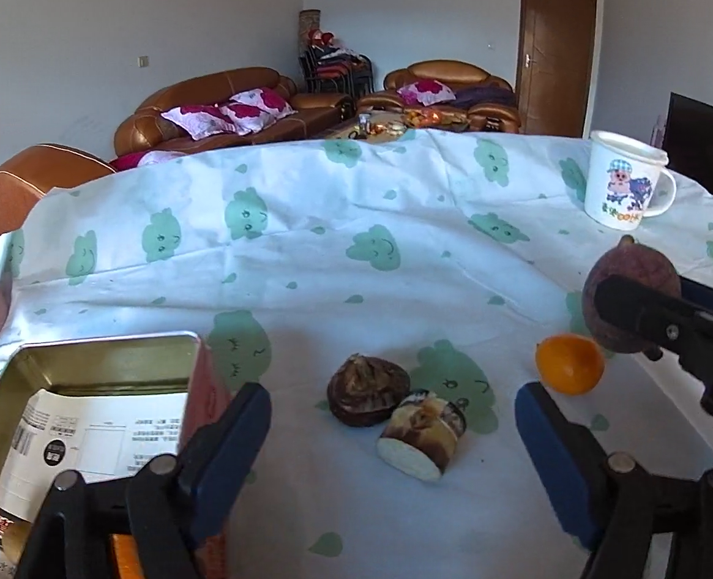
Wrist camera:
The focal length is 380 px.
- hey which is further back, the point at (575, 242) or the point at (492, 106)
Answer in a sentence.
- Comparing the point at (492, 106) and the point at (575, 242), the more distant object is the point at (492, 106).
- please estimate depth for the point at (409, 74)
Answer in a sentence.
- The photo places the point at (409, 74) at a depth of 348.2cm.
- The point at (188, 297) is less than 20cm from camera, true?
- Nope
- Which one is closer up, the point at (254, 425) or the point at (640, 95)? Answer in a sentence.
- Between the point at (254, 425) and the point at (640, 95), the one more in the foreground is the point at (254, 425).
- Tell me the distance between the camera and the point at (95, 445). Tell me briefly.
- The point at (95, 445) sits 16.3cm from the camera.
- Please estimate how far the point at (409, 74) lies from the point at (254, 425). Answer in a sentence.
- The actual distance between the point at (409, 74) and the point at (254, 425) is close to 413.8cm.
